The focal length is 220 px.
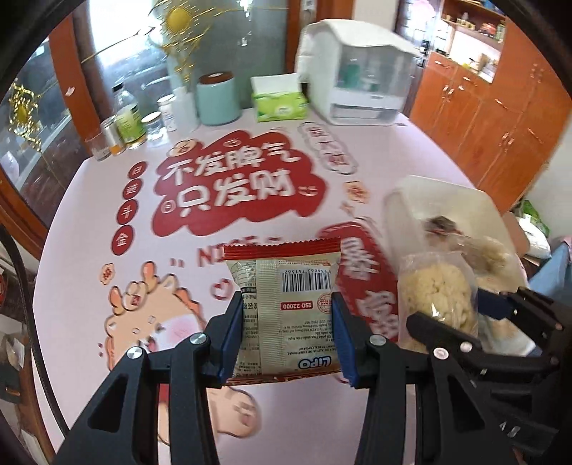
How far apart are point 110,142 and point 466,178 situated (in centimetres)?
101.0

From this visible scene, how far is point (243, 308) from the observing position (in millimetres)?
103

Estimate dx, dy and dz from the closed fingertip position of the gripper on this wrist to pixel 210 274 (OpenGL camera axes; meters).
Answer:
(-0.101, -0.009, -0.157)

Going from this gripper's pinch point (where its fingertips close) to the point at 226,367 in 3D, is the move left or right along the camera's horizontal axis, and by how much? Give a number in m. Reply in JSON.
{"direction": "left", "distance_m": 0.021}

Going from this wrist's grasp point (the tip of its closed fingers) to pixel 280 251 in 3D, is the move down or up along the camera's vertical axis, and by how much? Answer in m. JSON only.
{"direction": "up", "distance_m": 0.030}

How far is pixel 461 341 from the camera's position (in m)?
0.072

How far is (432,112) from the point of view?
142.6cm

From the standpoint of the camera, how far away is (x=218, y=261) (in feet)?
0.983

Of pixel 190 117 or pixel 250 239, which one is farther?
pixel 190 117

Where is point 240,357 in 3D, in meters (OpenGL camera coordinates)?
(-0.021, -0.056, -0.095)

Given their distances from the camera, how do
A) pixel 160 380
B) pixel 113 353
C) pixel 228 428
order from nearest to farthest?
pixel 160 380 → pixel 228 428 → pixel 113 353

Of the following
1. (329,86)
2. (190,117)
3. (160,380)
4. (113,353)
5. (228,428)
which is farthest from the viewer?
(190,117)

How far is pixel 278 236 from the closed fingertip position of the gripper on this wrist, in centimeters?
19.8

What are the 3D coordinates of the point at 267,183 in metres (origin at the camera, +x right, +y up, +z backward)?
(-0.030, 0.105, -0.382)

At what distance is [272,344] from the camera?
0.316 feet

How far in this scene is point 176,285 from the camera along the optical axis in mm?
276

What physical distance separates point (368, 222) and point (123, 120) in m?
0.617

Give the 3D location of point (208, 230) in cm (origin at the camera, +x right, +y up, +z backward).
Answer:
(-11.8, 1.9, -32.6)

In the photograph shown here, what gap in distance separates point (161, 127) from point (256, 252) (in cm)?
58.2

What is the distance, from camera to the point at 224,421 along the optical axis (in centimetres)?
18.7

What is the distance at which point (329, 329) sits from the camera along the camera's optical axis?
0.100 metres

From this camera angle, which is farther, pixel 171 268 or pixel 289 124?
pixel 289 124

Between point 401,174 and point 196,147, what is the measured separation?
0.467 metres

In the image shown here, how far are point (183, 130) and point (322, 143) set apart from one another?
1.188ft

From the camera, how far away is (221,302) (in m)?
0.268

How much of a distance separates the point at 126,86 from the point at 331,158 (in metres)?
0.603
